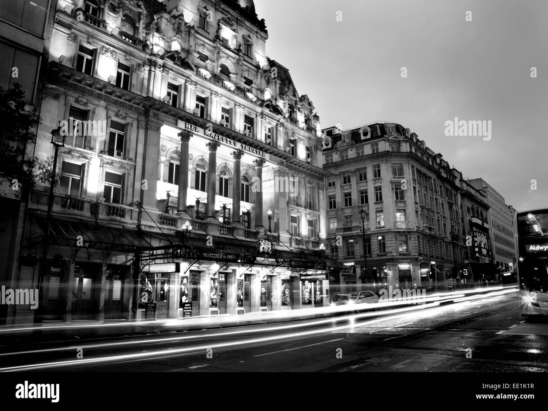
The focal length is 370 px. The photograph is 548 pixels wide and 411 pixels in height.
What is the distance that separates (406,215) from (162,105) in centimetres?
4366

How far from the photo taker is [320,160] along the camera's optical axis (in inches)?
1808

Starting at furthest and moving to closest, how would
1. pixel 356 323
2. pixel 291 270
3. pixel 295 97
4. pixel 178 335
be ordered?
pixel 295 97 > pixel 291 270 > pixel 356 323 > pixel 178 335

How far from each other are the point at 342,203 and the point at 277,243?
3094 centimetres

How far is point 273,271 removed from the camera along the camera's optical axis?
3666 cm

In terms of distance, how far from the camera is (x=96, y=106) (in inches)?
1013

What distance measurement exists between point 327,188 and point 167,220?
142 ft

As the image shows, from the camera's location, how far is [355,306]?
28454 mm

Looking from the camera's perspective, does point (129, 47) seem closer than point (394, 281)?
Yes

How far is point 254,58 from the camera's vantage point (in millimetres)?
40286

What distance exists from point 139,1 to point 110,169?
14.6 metres

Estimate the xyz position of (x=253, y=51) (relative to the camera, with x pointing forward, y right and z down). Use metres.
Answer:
(40.22, -2.20, -16.56)

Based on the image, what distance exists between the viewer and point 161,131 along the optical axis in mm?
29740

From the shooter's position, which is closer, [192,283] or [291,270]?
[192,283]

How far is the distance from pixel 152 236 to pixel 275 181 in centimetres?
1598

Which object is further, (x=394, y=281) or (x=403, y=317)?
(x=394, y=281)

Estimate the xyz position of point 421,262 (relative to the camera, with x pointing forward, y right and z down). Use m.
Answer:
(57.66, 22.67, 8.85)

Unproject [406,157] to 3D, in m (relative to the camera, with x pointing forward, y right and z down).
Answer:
(60.89, 21.54, -7.73)

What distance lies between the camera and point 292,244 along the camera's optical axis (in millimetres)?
38371

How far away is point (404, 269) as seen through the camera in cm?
5620

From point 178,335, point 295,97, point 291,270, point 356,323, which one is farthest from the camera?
point 295,97

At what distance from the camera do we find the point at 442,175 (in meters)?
74.7

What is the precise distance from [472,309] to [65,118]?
30.9m
